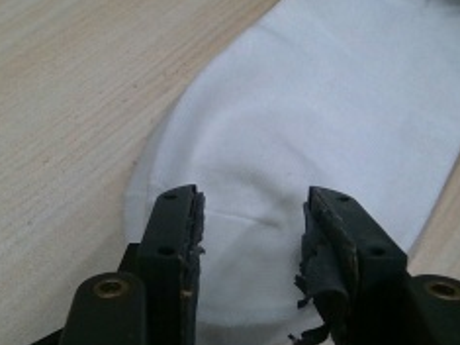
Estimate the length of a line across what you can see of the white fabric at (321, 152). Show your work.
Actual size ≈ 8.7 cm
Edges: (204, 73), (423, 220)
Apparent size = √((423 − 204)² + (220 − 73)²) = 264 px
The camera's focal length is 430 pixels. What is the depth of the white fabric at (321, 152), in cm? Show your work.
Distance from the camera = focal length × actual size ÷ apparent size = 430 × 8.7 ÷ 264 = 14.2 cm
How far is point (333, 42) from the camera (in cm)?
15.8
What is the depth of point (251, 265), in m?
0.103
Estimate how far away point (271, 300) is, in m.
0.101
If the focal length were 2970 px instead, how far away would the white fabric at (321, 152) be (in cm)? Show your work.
Distance from the camera = focal length × actual size ÷ apparent size = 2970 × 8.7 ÷ 264 = 97.9 cm
